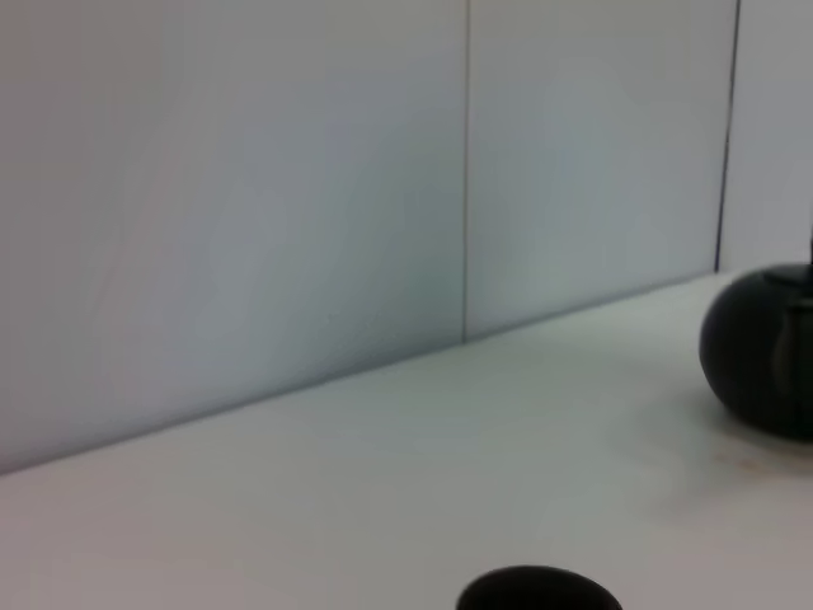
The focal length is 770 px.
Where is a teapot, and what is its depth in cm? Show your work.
Pixel: (769, 369)
Endpoints: (755, 271), (755, 427)
Size in pixels = 427 - 271 = 156 px
Real size ≈ 9.0 cm
Distance from the camera = focal length * real size / size in pixels = 770 * 9.0 / 156 = 44.4 cm
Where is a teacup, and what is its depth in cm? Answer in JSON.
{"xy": [540, 591], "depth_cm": 24.9}
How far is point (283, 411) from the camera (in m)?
0.50
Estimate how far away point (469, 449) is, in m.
0.43
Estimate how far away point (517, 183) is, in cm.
66.3
